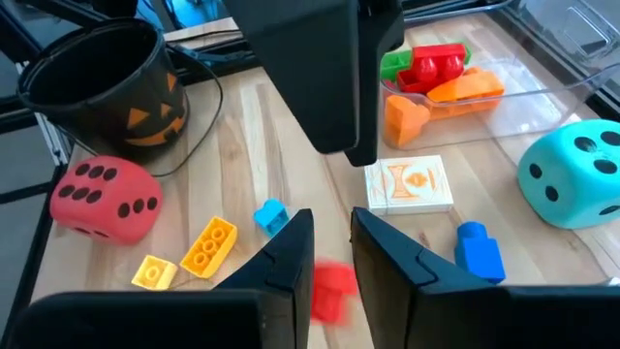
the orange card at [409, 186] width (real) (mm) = 92
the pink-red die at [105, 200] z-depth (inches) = 13
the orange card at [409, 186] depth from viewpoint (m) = 0.36
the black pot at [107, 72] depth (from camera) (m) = 0.46
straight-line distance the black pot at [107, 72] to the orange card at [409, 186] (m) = 0.45
